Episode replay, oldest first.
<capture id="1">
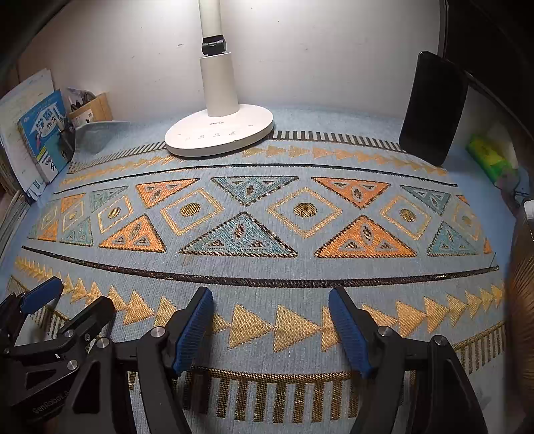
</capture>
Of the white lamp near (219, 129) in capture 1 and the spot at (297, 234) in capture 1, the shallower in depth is the spot at (297, 234) in capture 1.
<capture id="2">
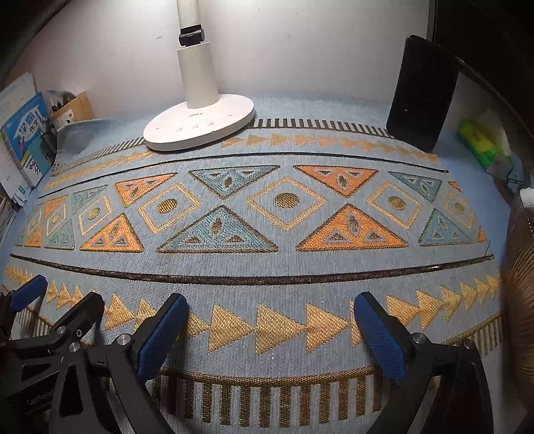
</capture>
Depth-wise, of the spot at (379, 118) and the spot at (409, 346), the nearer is the spot at (409, 346).
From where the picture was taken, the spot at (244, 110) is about 21.8 cm away.
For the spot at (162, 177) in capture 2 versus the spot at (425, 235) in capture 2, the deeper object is the spot at (162, 177) in capture 2.
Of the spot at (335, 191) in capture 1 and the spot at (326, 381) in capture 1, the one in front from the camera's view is the spot at (326, 381) in capture 1.
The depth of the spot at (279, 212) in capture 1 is 16.1 cm.
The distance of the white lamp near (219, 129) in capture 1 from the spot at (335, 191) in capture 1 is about 16.6 cm.
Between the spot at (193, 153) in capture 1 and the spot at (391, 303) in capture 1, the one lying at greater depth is the spot at (193, 153) in capture 1.
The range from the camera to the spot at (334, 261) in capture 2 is 12.5 cm.
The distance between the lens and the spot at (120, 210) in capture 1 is 17.5 cm.
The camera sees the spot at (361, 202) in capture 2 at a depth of 15.2 cm.
